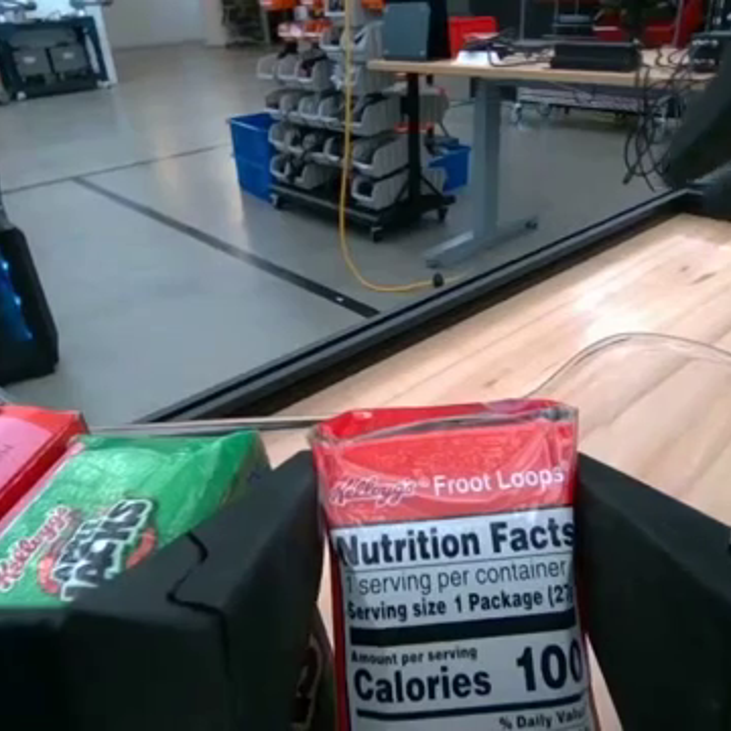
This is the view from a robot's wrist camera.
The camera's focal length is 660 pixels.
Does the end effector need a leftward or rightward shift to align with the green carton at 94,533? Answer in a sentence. To line up with the green carton at 94,533, the gripper must shift left.
